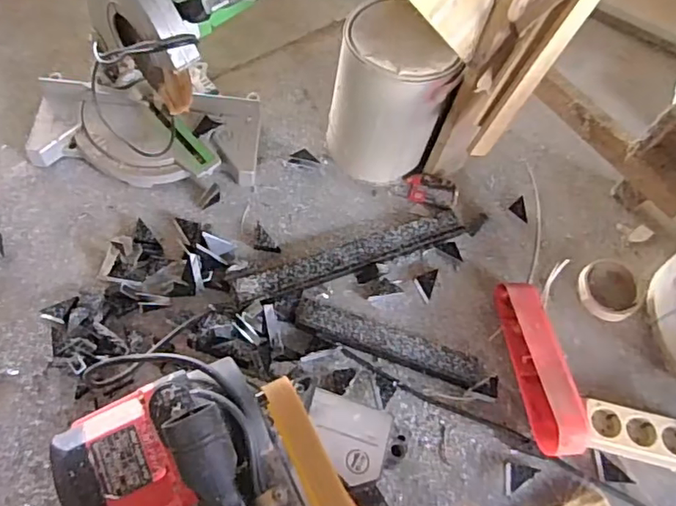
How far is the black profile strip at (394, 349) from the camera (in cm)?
79.7
